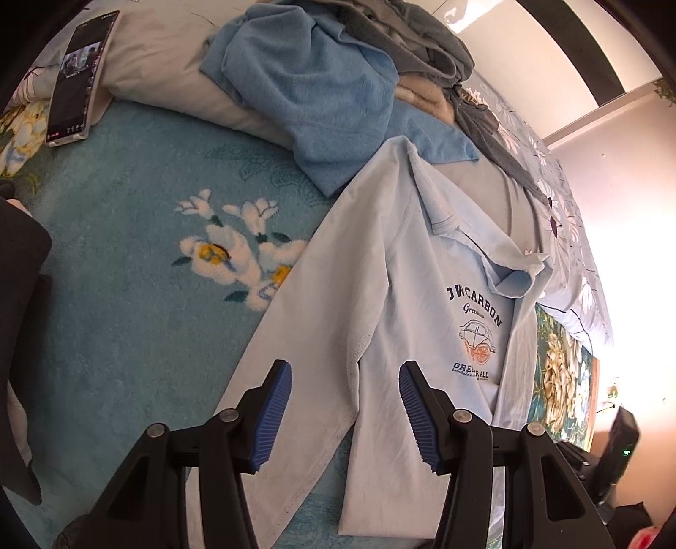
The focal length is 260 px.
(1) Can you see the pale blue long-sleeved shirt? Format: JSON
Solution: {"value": true}
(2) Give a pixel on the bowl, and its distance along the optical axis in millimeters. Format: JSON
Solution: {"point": null, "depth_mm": null}
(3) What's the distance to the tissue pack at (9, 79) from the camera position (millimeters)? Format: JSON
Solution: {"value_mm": null}
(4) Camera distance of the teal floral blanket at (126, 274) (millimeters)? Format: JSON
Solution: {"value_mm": 151}
